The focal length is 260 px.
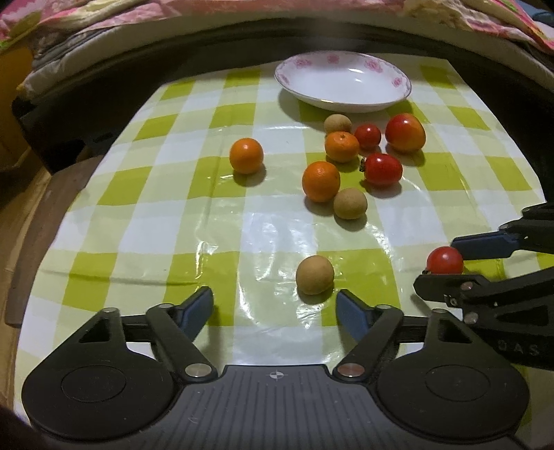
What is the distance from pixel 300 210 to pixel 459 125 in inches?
10.45

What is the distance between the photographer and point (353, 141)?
0.733 ft

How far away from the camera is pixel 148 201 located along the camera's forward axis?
0.228 metres

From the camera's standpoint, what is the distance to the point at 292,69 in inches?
12.59

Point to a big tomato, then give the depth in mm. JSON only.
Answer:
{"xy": [405, 132], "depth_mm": 216}

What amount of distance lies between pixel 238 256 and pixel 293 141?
141 millimetres

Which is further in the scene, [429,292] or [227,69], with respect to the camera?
[227,69]

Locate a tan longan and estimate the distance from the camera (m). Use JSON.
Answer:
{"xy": [314, 275], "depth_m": 0.158}

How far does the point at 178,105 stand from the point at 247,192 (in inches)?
8.89

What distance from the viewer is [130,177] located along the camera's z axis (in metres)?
0.251

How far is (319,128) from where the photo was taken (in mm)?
271

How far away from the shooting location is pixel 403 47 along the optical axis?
0.315 m

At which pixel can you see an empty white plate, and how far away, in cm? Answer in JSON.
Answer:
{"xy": [398, 78], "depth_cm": 28.5}

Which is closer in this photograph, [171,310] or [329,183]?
[171,310]

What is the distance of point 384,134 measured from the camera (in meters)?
0.257

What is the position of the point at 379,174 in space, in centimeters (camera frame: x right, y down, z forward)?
(8.7, -5.0, 20.3)

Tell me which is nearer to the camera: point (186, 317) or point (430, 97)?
point (186, 317)

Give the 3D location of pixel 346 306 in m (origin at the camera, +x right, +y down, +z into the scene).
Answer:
(0.036, 0.038, 0.129)

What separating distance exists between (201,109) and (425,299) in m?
0.339

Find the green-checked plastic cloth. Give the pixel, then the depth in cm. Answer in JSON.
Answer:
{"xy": [166, 215], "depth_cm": 21.7}

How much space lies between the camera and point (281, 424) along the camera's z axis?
0.141 feet
